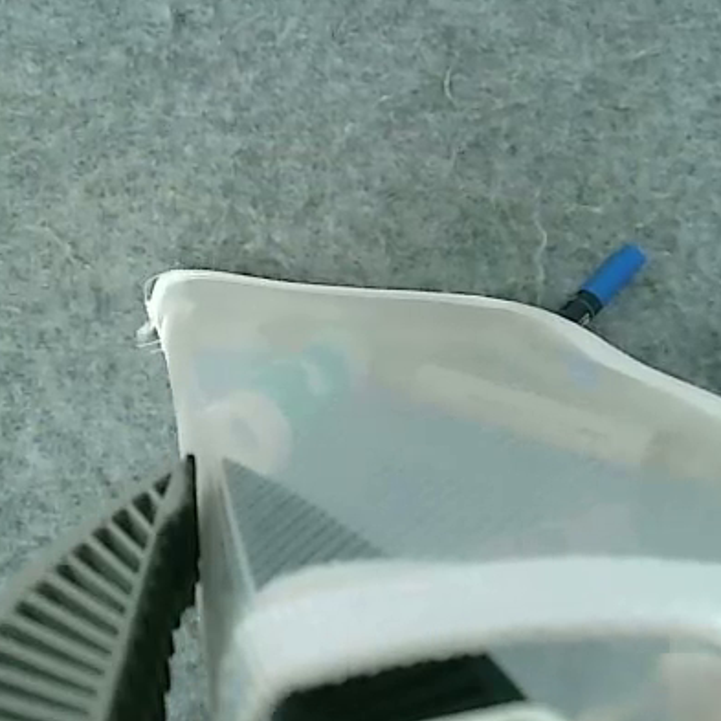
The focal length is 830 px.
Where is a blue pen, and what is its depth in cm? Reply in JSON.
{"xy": [621, 268], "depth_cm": 27.5}
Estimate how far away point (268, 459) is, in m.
0.244
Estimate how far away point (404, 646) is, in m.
0.087
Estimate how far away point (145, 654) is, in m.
0.098
